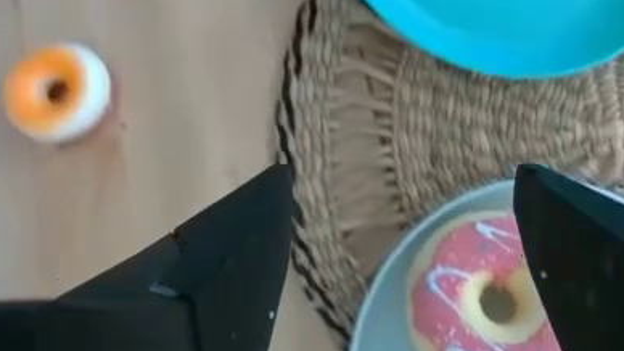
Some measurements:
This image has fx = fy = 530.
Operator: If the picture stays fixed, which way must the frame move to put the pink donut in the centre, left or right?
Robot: right
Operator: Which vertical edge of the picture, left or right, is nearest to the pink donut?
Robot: right
